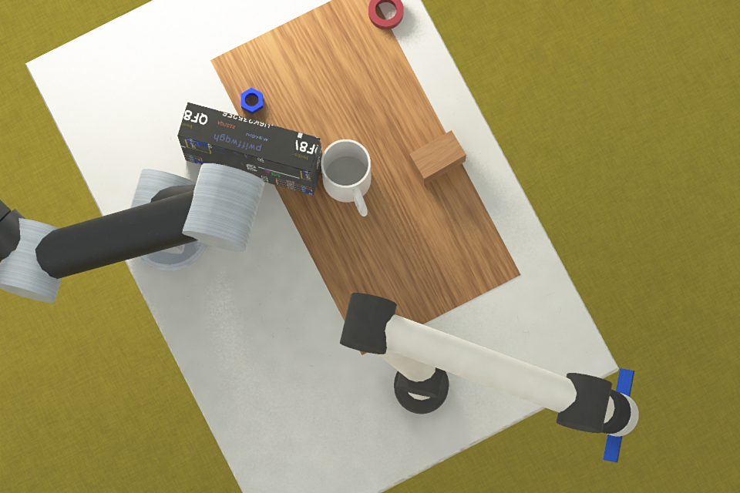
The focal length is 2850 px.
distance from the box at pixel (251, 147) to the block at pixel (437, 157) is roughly 0.29 metres
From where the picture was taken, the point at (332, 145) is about 4.11 metres away.
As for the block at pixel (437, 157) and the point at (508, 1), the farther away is the point at (508, 1).
